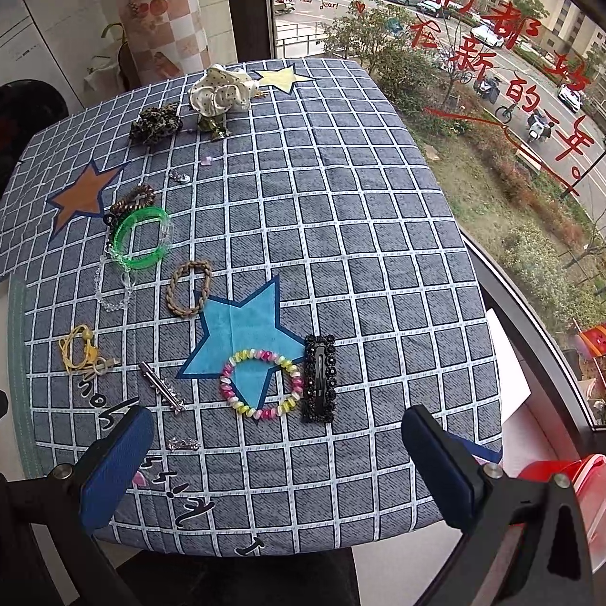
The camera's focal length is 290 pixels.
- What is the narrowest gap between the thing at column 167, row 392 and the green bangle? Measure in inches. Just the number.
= 4.1
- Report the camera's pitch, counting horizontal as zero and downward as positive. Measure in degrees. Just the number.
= 71
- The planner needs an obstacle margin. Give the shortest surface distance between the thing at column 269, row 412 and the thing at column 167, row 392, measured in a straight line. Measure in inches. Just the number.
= 1.5
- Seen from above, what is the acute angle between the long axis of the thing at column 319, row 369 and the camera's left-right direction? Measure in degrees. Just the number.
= 89
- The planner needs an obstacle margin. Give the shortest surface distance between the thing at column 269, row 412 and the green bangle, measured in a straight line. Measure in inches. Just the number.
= 5.4
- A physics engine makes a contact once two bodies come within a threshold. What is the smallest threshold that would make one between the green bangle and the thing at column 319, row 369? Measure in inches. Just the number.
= 6.9
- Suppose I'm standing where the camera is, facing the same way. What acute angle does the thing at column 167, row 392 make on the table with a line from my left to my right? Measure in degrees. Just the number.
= 44
